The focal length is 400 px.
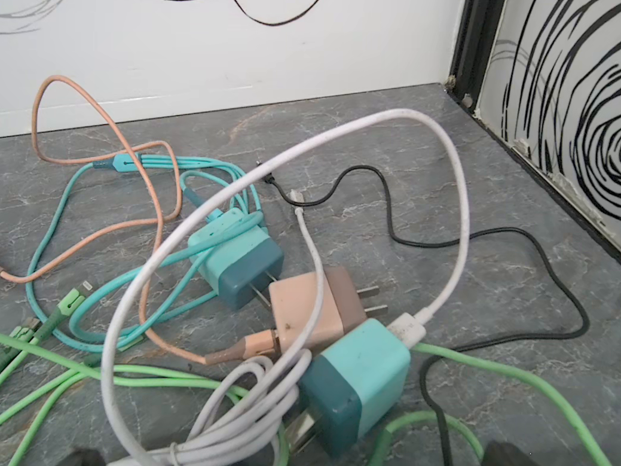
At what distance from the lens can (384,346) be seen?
0.578 ft

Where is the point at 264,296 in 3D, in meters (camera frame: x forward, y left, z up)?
(0.229, 0.027, -0.034)

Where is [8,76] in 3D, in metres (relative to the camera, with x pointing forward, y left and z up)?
(0.406, 0.319, 0.154)

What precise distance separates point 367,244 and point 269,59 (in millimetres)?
266

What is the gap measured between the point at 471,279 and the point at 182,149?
0.878ft

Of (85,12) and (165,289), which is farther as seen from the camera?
(85,12)

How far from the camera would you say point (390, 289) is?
249 millimetres

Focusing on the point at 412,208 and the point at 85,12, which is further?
the point at 85,12

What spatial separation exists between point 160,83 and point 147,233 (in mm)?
221

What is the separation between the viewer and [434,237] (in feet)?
0.923

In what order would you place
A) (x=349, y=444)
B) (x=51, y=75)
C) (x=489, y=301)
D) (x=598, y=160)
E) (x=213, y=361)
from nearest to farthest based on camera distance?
1. (x=349, y=444)
2. (x=213, y=361)
3. (x=489, y=301)
4. (x=598, y=160)
5. (x=51, y=75)

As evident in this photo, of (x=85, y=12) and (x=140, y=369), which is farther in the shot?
(x=85, y=12)

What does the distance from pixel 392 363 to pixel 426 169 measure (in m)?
0.204

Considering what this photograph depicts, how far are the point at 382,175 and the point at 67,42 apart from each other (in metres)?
0.344

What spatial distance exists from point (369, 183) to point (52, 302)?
238 mm

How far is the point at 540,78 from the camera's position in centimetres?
40.0

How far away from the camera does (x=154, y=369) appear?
20.7 centimetres

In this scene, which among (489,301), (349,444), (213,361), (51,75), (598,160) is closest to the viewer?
(349,444)

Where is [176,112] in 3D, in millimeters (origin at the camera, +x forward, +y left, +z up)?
(458, 158, 131)

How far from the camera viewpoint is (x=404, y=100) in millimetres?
429

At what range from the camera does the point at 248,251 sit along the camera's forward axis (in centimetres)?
23.2

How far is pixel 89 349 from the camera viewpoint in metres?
0.213

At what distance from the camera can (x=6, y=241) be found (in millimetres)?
285
